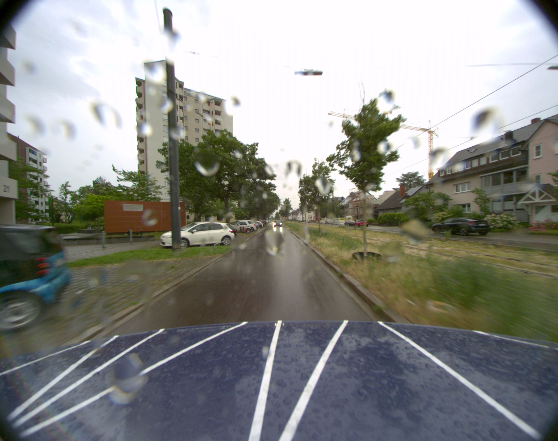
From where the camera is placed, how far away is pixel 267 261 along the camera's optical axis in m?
7.94

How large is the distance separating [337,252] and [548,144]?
24.4 metres

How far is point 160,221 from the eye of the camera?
22437mm

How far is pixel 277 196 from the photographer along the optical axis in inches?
1775

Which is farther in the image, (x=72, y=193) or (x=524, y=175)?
(x=72, y=193)

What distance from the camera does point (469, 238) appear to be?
618 inches

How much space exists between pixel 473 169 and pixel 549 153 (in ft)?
24.9

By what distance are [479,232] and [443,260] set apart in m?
12.2

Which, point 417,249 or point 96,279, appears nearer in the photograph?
point 96,279

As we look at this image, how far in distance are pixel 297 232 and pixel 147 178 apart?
75.0 feet

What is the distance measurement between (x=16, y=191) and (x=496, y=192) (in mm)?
42793

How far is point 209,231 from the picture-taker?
11.9 m

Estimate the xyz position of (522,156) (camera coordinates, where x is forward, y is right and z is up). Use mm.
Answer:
(19819, 24493, 6638)

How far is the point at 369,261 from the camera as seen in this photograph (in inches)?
243

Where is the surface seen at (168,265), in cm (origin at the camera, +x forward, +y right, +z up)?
(755, -430, -163)

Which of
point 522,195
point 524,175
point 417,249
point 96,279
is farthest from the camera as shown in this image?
point 524,175

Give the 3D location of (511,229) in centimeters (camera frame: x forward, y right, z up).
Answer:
(1832, 2161, -61)

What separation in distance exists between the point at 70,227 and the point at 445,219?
170 ft

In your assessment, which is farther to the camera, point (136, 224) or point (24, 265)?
point (136, 224)

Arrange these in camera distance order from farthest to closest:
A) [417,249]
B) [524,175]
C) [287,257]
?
[524,175] > [417,249] > [287,257]

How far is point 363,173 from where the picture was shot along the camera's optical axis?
237 inches

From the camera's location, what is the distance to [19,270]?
2824mm

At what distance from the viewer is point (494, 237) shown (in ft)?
49.6
